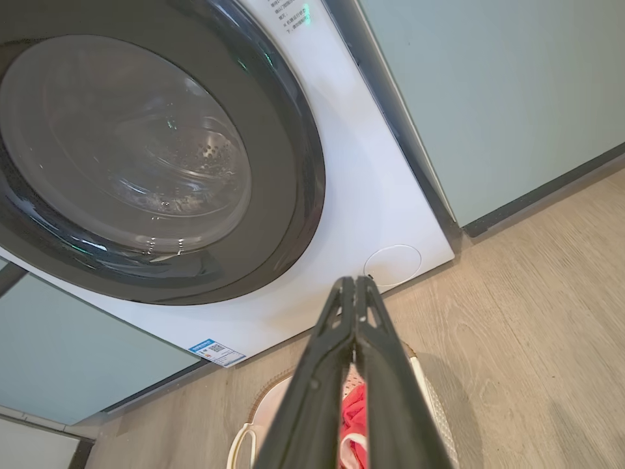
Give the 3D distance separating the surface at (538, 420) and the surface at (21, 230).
758 mm.
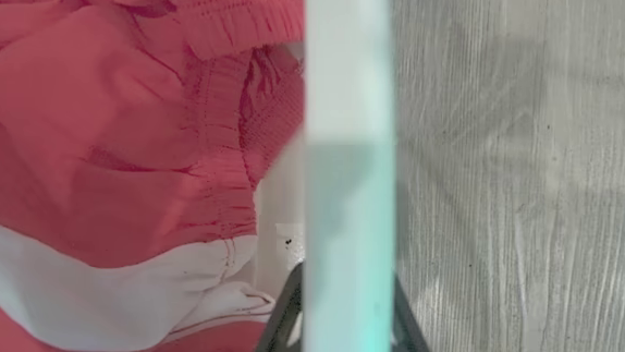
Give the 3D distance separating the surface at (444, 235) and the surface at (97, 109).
199 mm.
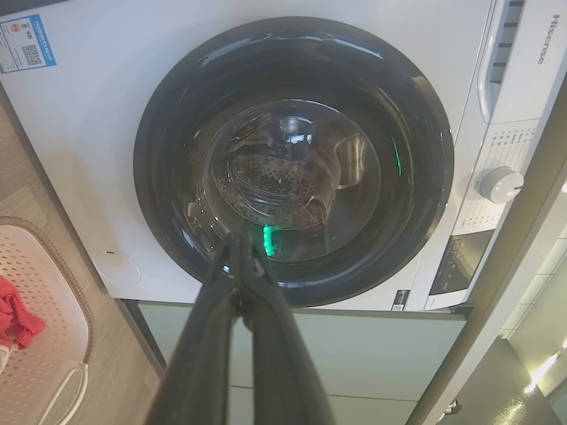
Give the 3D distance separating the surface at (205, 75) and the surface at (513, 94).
394 mm.
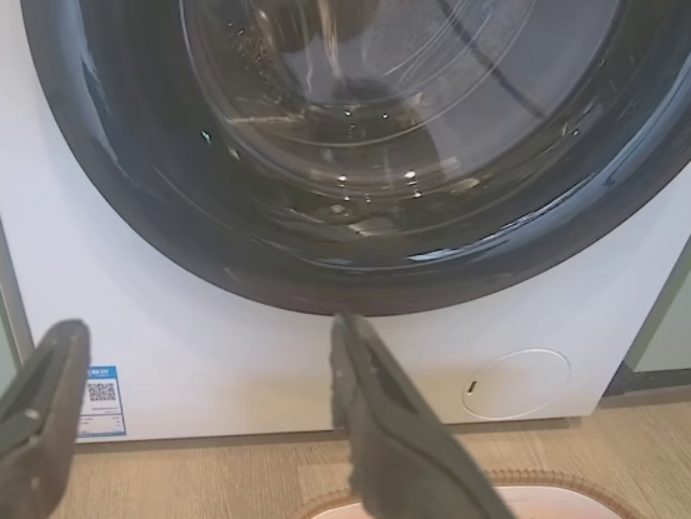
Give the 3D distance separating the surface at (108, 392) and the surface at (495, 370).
394 mm.
